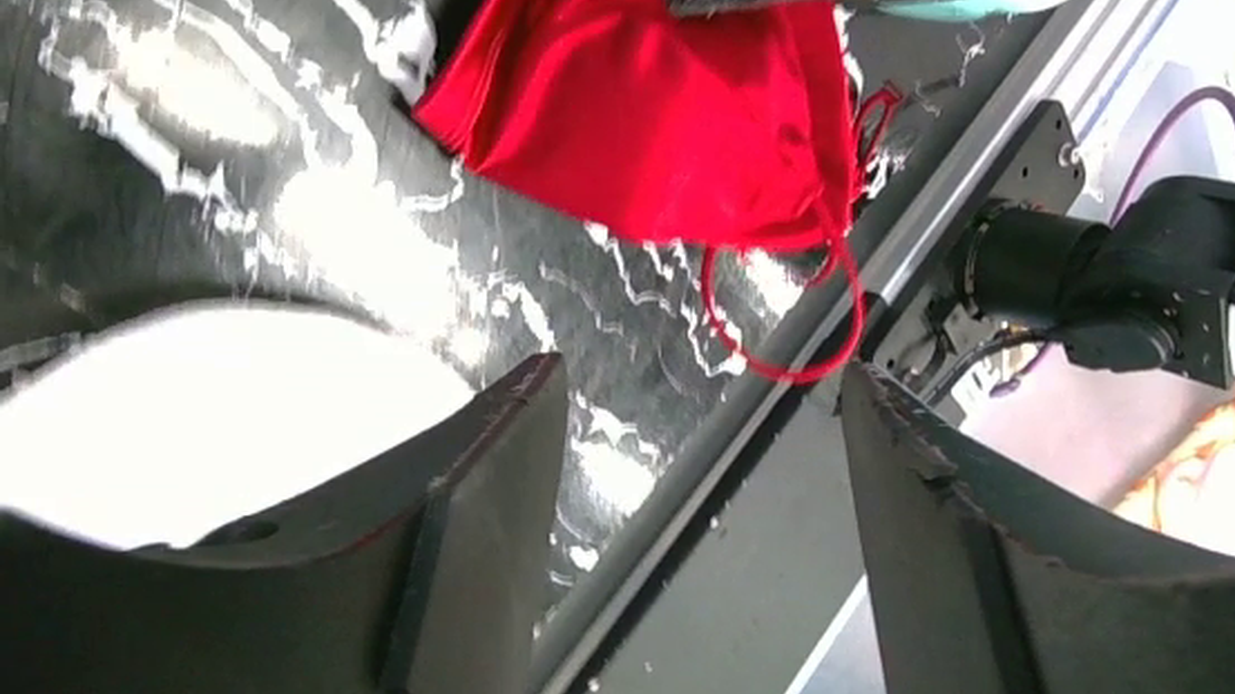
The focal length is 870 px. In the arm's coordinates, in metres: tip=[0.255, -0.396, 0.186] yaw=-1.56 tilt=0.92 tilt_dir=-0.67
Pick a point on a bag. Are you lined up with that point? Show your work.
Bag: pixel (662, 126)
Spot straight below the gripper: (370, 232)
Gap right in the picture: about 0.078 m
Gap up in the picture: about 0.034 m
Picture right, in the arm's axes = (cos(yaw), sin(yaw)) = (cos(-1.56), sin(-1.56)) = (0.011, -1.000)
Picture up, in the arm's axes = (-sin(yaw), cos(yaw)) = (1.000, 0.011)
Move = gap right * picture right + gap up * picture up = 0.078 * (0.011, -1.000) + 0.034 * (1.000, 0.011) = (0.035, -0.078) m
New position = tip + move = (0.255, -0.396) + (0.035, -0.078) = (0.290, -0.474) m
Distance to move = sqrt(0.035^2 + (-0.078)^2) = 0.085 m
Lined up (within 0.02 m)? 0.085 >= 0.02, so no
